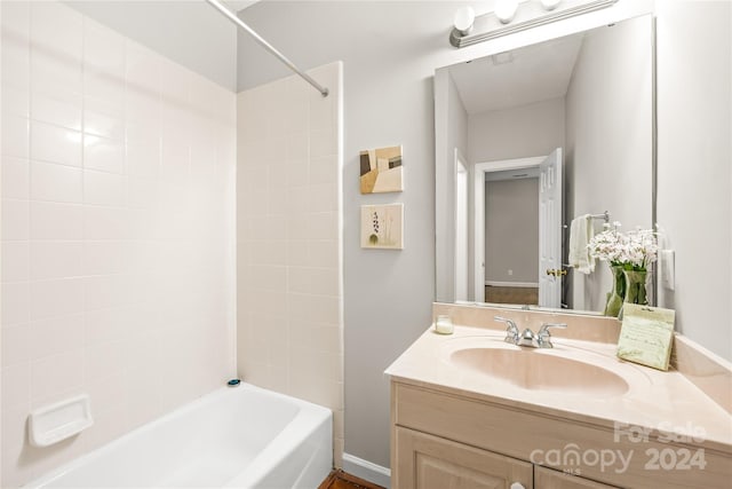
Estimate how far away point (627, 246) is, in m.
1.02
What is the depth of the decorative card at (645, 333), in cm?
95.1
